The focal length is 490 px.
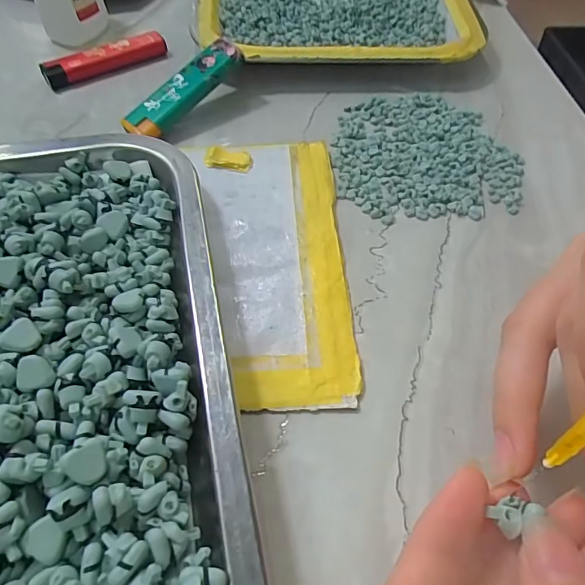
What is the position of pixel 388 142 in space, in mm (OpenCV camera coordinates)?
(55, -85, 278)

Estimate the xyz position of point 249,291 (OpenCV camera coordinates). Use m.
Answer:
(-0.019, -0.001, 0.215)

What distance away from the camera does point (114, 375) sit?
0.165 meters

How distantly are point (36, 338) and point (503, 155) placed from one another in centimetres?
25.1

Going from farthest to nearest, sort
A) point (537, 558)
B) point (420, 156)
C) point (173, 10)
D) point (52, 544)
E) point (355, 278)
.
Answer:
point (173, 10), point (420, 156), point (355, 278), point (52, 544), point (537, 558)

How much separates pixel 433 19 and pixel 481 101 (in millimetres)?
84

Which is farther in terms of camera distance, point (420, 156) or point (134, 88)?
point (134, 88)

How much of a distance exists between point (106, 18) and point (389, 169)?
251mm

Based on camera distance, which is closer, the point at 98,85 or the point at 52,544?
the point at 52,544

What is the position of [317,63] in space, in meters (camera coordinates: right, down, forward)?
(0.016, -0.143, 0.305)

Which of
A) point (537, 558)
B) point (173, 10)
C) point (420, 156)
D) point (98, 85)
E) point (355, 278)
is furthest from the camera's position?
point (173, 10)

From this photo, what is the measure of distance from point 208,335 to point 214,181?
0.106 m

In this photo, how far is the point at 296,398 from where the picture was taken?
187 millimetres

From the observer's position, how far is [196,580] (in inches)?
5.12

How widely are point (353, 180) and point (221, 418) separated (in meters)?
0.152

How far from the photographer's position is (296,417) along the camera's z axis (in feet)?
0.607

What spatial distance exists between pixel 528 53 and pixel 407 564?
34.7 centimetres

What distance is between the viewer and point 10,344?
0.166m

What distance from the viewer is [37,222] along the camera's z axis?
0.205m

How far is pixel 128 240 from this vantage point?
0.673ft

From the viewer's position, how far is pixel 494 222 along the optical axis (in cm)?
24.8

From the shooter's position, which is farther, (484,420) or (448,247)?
(448,247)

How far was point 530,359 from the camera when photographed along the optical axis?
14.5cm
